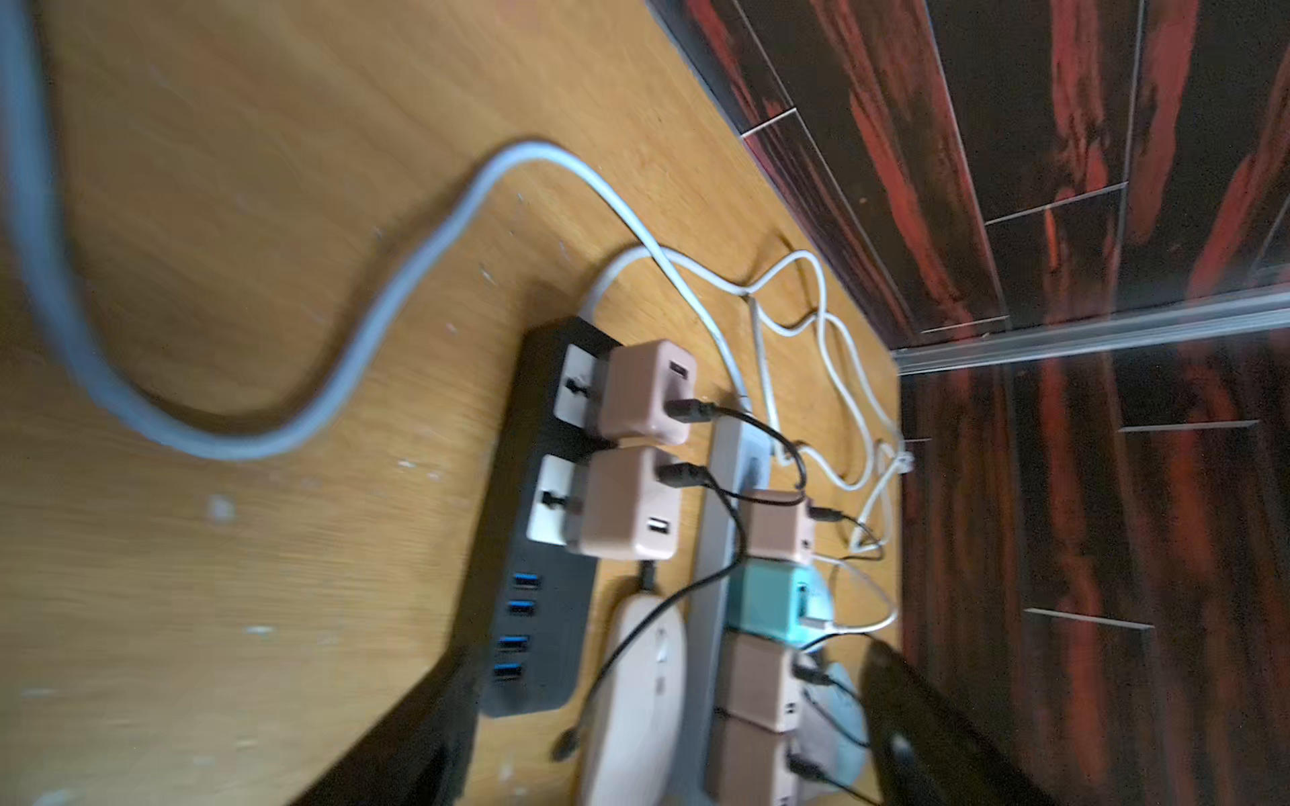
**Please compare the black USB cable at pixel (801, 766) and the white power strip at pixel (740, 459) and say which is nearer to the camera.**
The black USB cable

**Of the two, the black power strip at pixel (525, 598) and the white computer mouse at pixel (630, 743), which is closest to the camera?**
The black power strip

